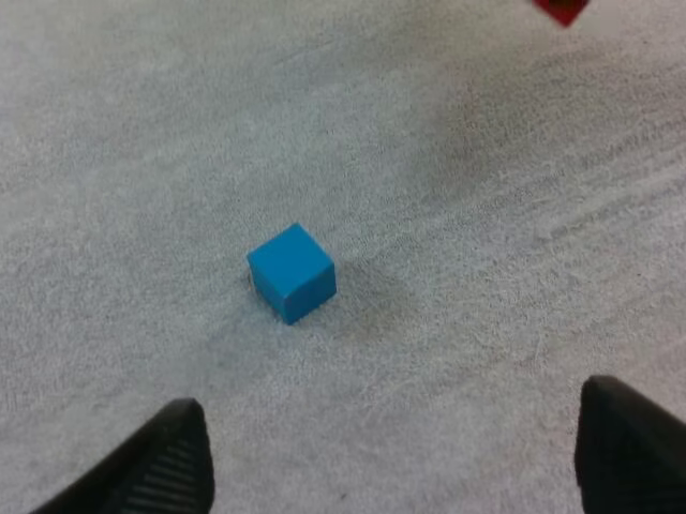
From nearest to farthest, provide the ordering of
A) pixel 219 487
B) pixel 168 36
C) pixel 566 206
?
pixel 219 487, pixel 566 206, pixel 168 36

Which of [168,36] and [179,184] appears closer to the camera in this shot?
[179,184]

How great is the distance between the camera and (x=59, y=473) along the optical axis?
337 mm

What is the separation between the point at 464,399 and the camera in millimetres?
354

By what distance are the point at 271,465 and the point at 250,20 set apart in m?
0.335

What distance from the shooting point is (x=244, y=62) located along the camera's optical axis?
47.9cm

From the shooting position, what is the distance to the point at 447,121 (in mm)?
451

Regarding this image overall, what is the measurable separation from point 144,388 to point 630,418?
0.317 meters

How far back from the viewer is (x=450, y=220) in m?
0.411

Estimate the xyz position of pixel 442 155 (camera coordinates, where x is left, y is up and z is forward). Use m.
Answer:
(-0.057, 0.075, 0.436)

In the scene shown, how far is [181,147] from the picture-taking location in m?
0.440

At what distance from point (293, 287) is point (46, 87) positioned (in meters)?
0.261

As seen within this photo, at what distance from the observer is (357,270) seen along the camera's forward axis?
393 millimetres

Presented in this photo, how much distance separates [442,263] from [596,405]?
304 millimetres

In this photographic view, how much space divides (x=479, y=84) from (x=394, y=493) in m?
0.289

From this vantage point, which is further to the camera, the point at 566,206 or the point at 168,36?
the point at 168,36

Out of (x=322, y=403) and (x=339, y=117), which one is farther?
(x=339, y=117)

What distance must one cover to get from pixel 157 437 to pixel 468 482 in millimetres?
275

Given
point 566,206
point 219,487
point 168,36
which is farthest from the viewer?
point 168,36

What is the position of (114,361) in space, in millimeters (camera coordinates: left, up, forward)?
(135, -52, 366)

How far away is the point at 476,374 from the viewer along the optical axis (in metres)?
0.361

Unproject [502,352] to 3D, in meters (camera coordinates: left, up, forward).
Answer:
(-0.082, -0.047, 0.367)

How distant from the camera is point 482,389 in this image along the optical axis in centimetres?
35.7
